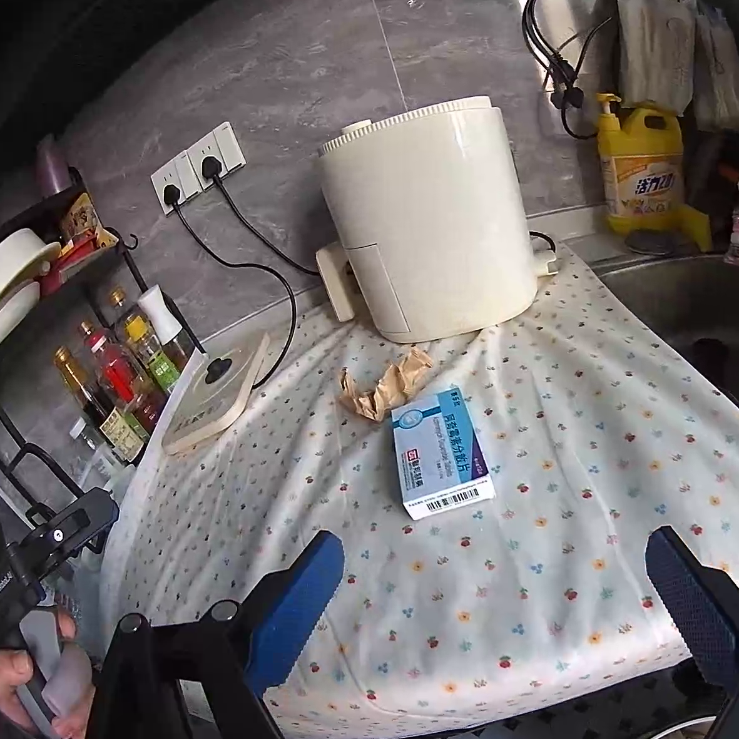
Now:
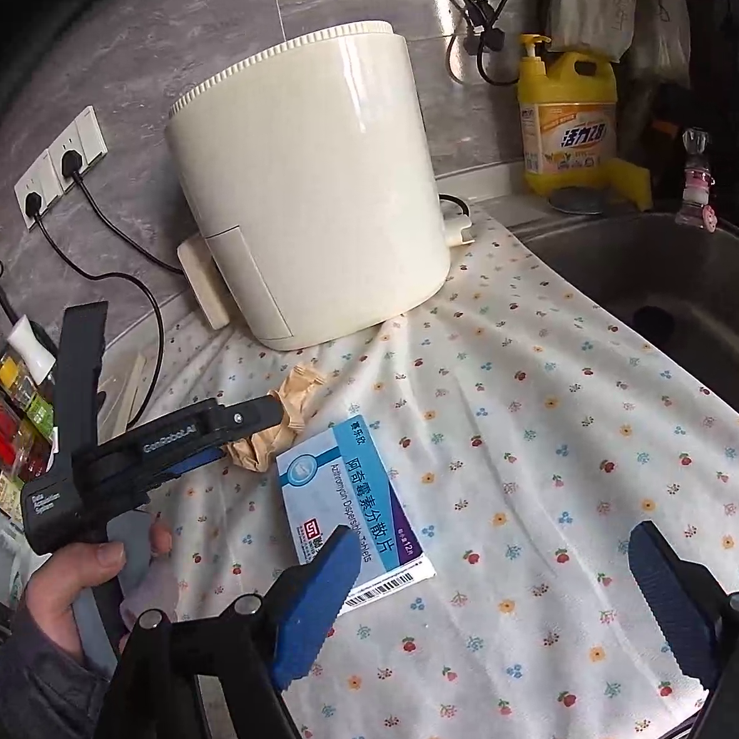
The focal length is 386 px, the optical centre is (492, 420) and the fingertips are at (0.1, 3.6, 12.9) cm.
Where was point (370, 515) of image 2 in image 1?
[456, 448]
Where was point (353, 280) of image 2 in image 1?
[460, 294]
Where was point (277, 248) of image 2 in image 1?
[402, 264]
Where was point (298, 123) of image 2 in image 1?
[421, 174]
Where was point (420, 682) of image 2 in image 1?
[467, 569]
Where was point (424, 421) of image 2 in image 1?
[504, 399]
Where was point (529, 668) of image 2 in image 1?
[548, 567]
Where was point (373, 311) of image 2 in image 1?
[474, 320]
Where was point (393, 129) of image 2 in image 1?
[492, 181]
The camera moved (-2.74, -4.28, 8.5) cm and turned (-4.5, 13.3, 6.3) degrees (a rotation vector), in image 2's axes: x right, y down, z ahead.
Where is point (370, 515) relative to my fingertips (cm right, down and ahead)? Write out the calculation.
Match in image 1: (456, 448)
Lens distortion: small
Without the rotation = (456, 448) rotated by (4.5, -13.3, -6.3) degrees = (364, 427)
Disparity in y = 427 − 515 = -88 px
Pixels from centre = 427 − 420 = 7 px
Depth = (focal length × move down − pixels from centre × move ahead) ÷ disparity = (386 × (-4.28) − 7 × 8.5) ÷ (-88) = (-1652.08 − 59.5) ÷ (-88) = -1711.58 ÷ (-88) = 19.4 cm
Right of the camera ≈ -6.5 cm
Down from the camera ≈ 5.0 cm
From the fingertips = (right, down, depth) − fingertips = (-6.5, 5.0, 19.4) − (0.1, 3.6, 12.9) = (-6.6, 1.4, 6.5) cm
Is that point where the fingertips would close? no
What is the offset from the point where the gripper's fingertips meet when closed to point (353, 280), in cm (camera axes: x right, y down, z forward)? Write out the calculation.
Match in image 1: (460, 294)
Lens distortion: too large to triangulate
Estimated depth ≈ 27.2 cm
Right of the camera ≈ -10.8 cm
Down from the camera ≈ -11.0 cm
From the fingertips = (right, down, depth) − fingertips = (-10.8, -11.0, 27.2) − (0.1, 3.6, 12.9) = (-10.9, -14.6, 14.3) cm
Is that point where the fingertips would close? no
